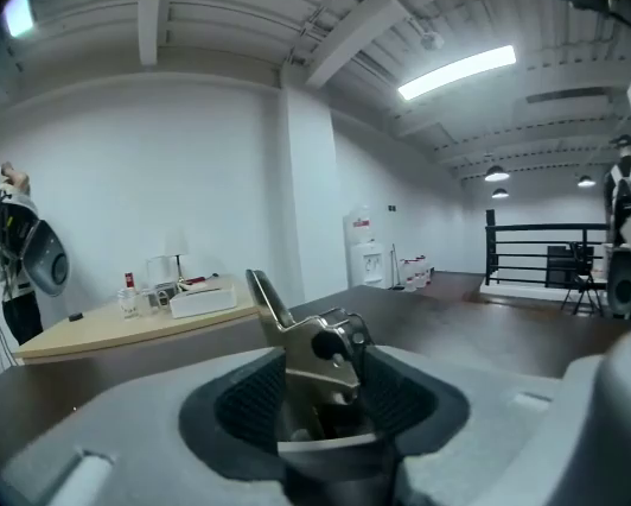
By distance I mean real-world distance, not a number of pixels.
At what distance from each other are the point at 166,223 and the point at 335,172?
5.098 feet

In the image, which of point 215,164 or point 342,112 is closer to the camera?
point 215,164

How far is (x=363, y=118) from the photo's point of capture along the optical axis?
2.19m

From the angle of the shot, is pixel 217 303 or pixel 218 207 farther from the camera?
pixel 218 207

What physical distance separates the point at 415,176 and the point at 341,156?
1.98 metres

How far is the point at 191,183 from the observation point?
123.7 cm

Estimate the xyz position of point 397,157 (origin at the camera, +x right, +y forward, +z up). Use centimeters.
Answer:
(144.2, 281.3, 172.2)

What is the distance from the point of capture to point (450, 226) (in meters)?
4.11

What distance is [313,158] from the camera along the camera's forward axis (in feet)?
5.22

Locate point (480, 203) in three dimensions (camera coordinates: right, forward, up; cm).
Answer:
(480.8, 398.8, 151.2)

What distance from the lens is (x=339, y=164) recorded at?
208.4 centimetres

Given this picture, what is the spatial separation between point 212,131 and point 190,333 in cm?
162.7

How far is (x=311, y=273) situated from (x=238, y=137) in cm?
140.9

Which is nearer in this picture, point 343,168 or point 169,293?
point 169,293

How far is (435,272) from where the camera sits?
12.075ft

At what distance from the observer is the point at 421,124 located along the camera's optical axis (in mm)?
2235

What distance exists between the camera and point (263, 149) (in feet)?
5.13

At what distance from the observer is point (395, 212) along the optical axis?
2711mm

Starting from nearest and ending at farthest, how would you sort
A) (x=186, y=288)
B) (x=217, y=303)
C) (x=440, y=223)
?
1. (x=217, y=303)
2. (x=186, y=288)
3. (x=440, y=223)

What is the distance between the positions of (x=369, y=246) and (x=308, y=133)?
129.7 centimetres

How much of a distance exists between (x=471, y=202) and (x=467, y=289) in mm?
3657

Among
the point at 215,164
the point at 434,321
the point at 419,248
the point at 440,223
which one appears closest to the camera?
the point at 434,321

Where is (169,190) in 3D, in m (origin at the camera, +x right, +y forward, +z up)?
(-1.122, 1.141, 0.483)
